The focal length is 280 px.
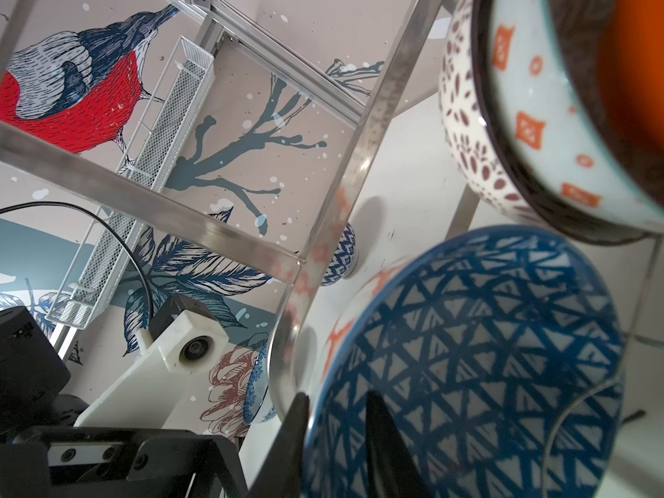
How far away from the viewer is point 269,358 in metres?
0.134

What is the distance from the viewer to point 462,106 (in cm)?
8.7

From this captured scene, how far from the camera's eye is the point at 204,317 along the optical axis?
0.194 metres

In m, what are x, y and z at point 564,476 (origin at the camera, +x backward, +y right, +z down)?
(-0.103, 0.087, 0.080)

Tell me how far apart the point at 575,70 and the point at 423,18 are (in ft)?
0.334

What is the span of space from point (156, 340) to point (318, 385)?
0.155 metres

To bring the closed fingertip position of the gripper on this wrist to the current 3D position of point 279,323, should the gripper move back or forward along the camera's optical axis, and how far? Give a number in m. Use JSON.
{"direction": "forward", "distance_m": 0.037}

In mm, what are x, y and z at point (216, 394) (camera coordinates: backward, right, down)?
(-615, -248, 295)

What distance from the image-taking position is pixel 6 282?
488 millimetres

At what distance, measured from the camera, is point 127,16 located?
49.4 cm

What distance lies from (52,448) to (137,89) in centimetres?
55.6

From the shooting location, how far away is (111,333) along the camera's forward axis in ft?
1.786

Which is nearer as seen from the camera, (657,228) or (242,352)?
(657,228)

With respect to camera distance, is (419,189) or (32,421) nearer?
(32,421)

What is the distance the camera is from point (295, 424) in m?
0.077

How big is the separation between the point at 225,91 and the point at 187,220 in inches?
21.66

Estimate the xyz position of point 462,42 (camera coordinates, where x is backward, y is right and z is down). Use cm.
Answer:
(-8.2, 3.9, -5.8)

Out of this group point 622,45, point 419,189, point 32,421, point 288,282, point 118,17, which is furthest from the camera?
point 118,17

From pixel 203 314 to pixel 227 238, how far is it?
106 mm

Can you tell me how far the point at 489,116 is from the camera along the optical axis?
0.263 feet

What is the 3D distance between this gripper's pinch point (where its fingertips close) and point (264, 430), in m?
0.493

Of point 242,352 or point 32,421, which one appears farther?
point 242,352

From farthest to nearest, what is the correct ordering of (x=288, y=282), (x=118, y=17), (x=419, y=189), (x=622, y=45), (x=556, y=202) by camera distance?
(x=118, y=17)
(x=419, y=189)
(x=288, y=282)
(x=556, y=202)
(x=622, y=45)

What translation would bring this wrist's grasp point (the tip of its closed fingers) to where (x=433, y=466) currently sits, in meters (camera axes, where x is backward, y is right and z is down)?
(-0.028, 0.043, 0.040)

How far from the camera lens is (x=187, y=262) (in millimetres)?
571

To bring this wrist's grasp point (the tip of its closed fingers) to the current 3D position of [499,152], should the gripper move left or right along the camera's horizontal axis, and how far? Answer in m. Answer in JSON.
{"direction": "right", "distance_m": 0.049}

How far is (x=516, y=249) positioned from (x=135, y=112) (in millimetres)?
638
